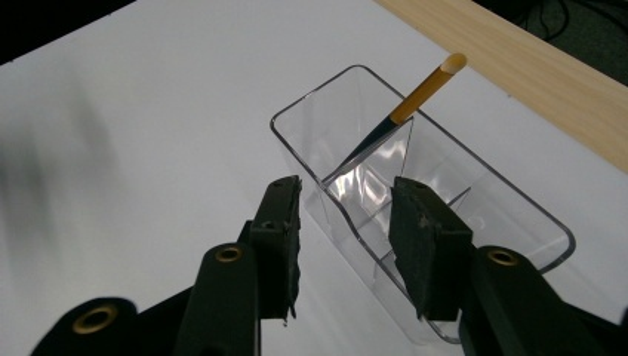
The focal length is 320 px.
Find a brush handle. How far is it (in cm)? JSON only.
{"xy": [453, 63], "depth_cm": 12.7}
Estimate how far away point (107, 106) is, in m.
0.333
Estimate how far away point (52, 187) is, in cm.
29.3
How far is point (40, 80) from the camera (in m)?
0.366
